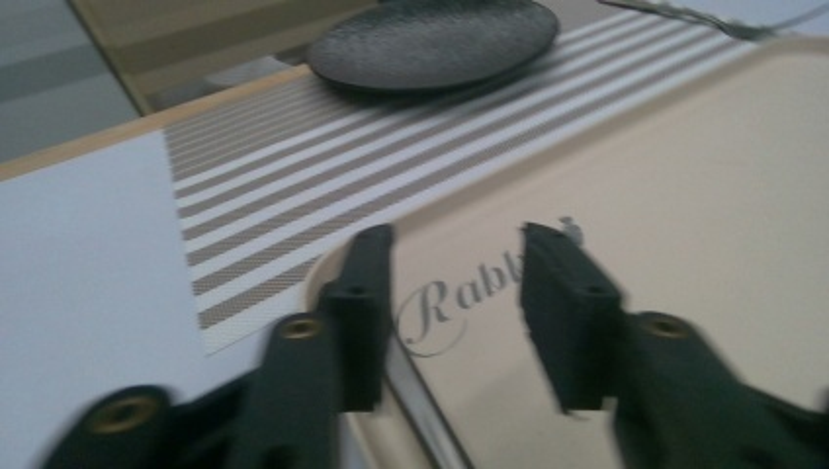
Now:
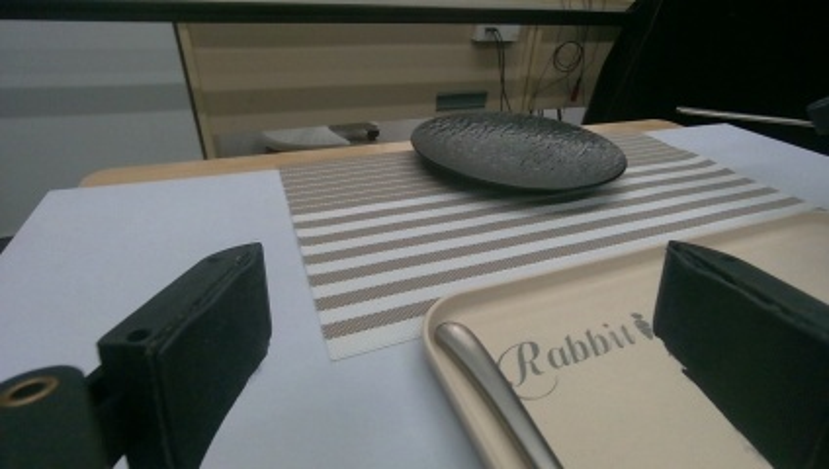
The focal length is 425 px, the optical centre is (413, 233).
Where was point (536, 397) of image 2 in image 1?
[438, 352]
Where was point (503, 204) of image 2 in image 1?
[421, 110]
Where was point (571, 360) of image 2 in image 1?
[484, 294]
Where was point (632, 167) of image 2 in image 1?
[571, 30]
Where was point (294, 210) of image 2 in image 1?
[177, 175]
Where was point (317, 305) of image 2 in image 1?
[195, 289]
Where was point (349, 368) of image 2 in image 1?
[226, 360]
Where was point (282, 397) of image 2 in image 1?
hidden
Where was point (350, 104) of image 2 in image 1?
[284, 25]
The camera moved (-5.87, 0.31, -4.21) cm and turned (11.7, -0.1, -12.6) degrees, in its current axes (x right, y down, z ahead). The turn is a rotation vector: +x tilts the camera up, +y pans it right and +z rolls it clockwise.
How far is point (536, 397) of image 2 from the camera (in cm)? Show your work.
In image 1: (438, 352)
Lens distortion: small
With the camera's turn undone = (438, 352) rotated by (-11.7, 0.1, 12.6) degrees = (402, 455)
Disparity in x = 402 - 536 = -134 px
Pixels from centre = 402 - 413 = -11 px
Depth = (focal length * move right - pixels from centre * move ahead) / disparity = (425 * (-5.87) - (-11) * (-4.21)) / (-134) = (-2494.75 - 46.31) / (-134) = -2541.06 / (-134) = 19.0 cm
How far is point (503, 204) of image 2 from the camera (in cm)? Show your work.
In image 1: (421, 110)
Lens distortion: small
With the camera's turn undone = (421, 110) rotated by (-11.7, 0.1, 12.6) degrees = (438, 204)
Disparity in x = 438 - 503 = -65 px
Pixels from centre = 438 - 413 = 25 px
Depth = (focal length * move right - pixels from centre * move ahead) / disparity = (425 * (-5.87) - 25 * (-4.21)) / (-65) = (-2494.75 - (-105.25)) / (-65) = -2389.5 / (-65) = 36.8 cm
